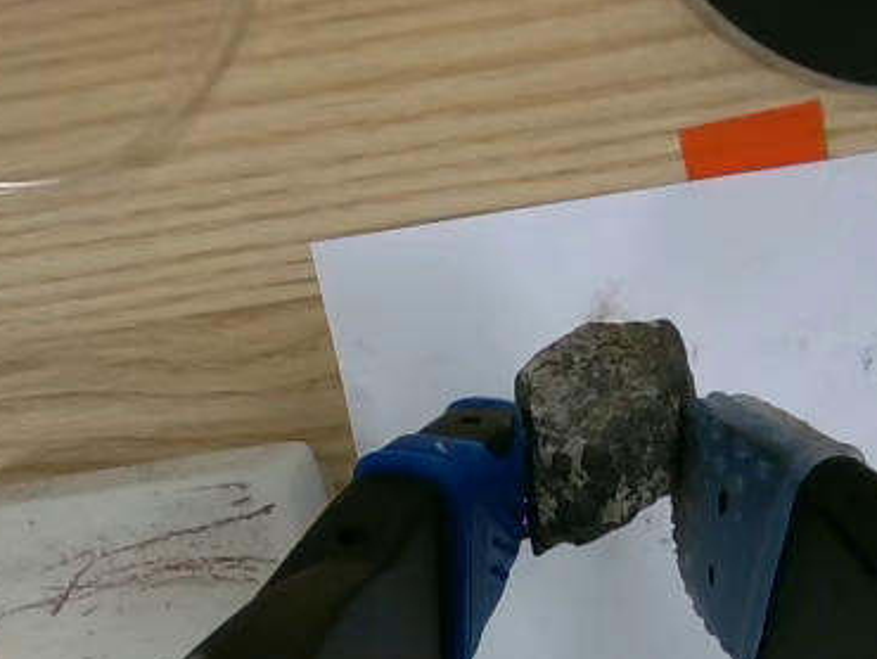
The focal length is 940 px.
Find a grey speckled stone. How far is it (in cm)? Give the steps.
Pixel: (605, 392)
Edges: (598, 322), (619, 528)
Size in the image = √((619 − 598)² + (528 − 322)²) = 207 px
True size ≈ 3.0 cm
Distance from the camera = focal length × true size ÷ size in the image = 940 × 3.0 ÷ 207 = 13.6 cm
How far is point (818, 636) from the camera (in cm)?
10.6
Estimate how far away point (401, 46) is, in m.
0.132
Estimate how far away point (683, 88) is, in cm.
13.1
